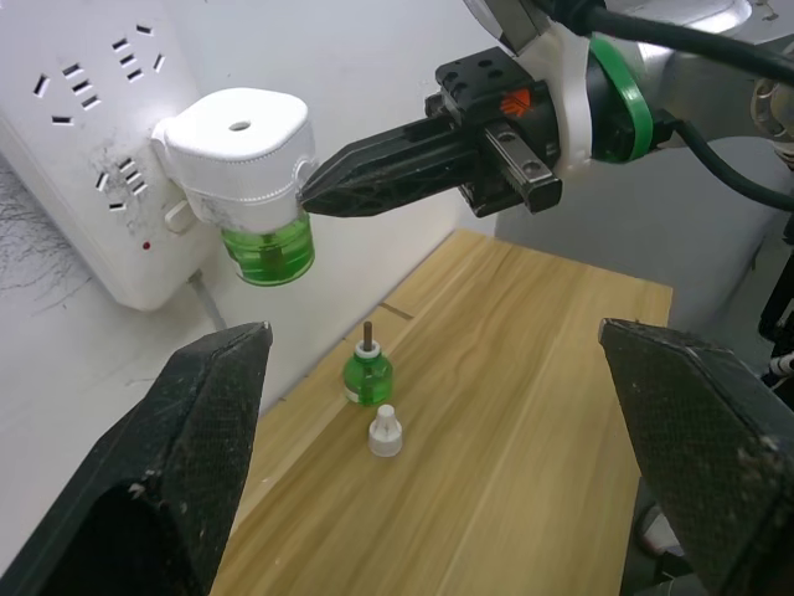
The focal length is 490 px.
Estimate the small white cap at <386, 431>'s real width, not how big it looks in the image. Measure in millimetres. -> 27 millimetres
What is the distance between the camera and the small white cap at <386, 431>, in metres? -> It's roughly 0.382 metres from the lens.
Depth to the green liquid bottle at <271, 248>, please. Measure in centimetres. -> Roughly 22.7 centimetres from the viewpoint.
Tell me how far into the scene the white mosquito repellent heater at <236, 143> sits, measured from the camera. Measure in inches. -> Maybe 7.7 inches.
